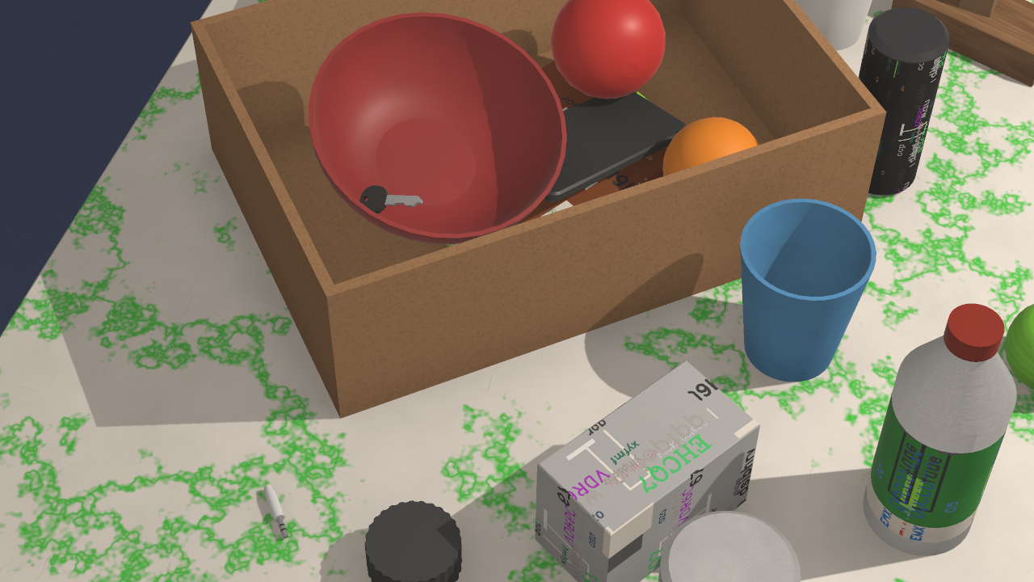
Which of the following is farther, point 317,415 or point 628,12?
point 628,12

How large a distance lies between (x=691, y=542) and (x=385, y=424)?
25.8 cm

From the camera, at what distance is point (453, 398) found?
1167mm

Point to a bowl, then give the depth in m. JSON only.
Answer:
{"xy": [437, 126], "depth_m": 1.231}

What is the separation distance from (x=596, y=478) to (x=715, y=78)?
1.406 feet

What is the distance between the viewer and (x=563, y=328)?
1.188 meters

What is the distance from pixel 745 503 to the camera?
1118mm

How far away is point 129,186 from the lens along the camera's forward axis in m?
1.284

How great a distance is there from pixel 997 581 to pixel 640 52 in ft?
1.399

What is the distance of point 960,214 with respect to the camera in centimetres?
127.3

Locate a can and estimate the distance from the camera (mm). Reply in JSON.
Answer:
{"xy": [902, 89], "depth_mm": 1201}

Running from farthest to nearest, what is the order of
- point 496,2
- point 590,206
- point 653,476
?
point 496,2 → point 590,206 → point 653,476

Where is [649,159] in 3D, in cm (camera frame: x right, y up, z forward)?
(9.2, 9.2, 127.9)

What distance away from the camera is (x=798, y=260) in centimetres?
117.9

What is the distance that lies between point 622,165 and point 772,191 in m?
0.116

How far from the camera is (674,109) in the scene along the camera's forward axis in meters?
1.333

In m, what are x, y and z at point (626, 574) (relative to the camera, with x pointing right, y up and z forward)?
(0.063, -0.164, 1.059)

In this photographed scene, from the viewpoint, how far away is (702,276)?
1213 millimetres

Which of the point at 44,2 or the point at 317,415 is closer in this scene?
the point at 317,415
